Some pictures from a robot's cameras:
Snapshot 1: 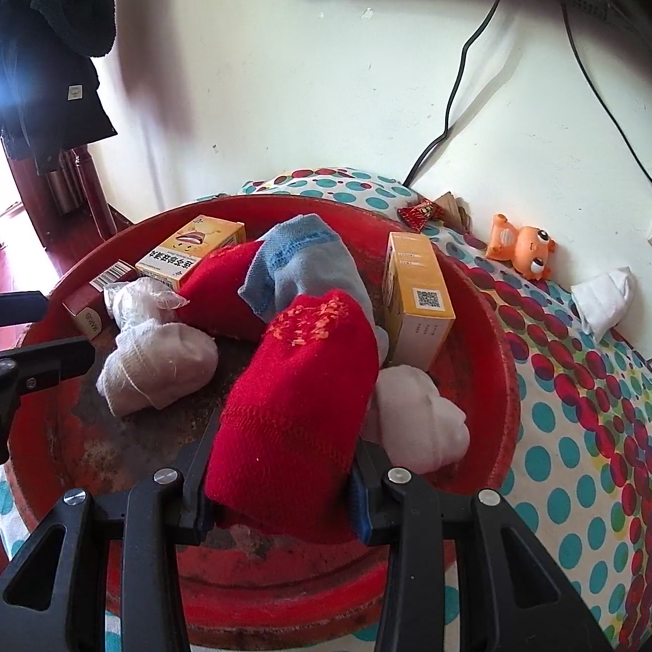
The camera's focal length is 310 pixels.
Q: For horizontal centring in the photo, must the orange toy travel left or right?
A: left
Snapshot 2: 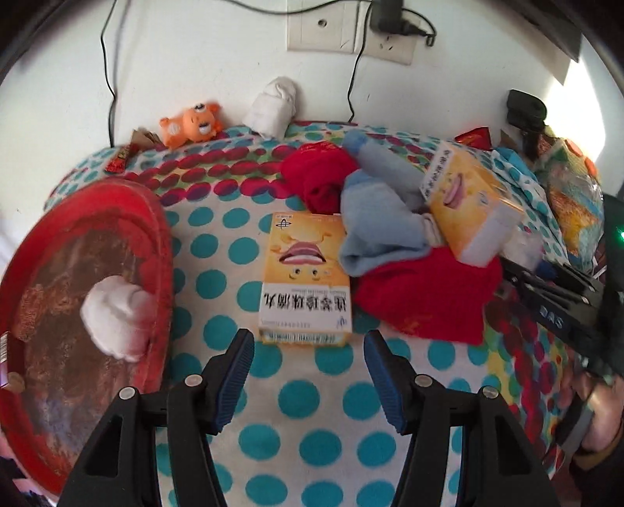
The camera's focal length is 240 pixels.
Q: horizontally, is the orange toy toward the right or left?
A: left
